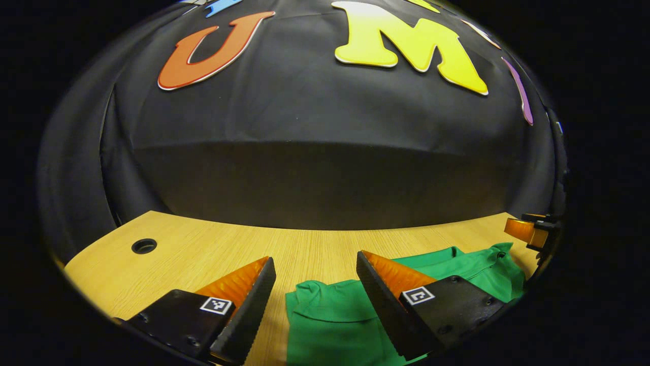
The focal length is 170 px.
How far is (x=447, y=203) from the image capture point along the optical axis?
0.273 metres

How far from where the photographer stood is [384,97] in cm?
20.7

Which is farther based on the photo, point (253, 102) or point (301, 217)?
point (301, 217)

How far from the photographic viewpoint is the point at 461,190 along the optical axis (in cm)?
26.4

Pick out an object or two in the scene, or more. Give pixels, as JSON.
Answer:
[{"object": "table", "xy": [304, 244]}, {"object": "green shirt", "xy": [457, 269]}]

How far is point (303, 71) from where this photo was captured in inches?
7.64

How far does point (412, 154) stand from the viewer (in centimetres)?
23.5

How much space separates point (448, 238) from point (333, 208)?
25.8 centimetres

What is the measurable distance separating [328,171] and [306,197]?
2.38 inches

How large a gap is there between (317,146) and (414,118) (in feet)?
0.554

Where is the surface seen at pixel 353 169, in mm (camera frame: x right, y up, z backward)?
(46, 29, -246)

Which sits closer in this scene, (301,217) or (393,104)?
(393,104)

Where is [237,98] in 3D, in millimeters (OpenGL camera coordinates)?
(-139, 159, -201)

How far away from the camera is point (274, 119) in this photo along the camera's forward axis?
215 millimetres

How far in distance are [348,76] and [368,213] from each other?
265mm

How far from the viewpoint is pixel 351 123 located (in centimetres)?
22.1

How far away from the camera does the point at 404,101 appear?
0.207 meters
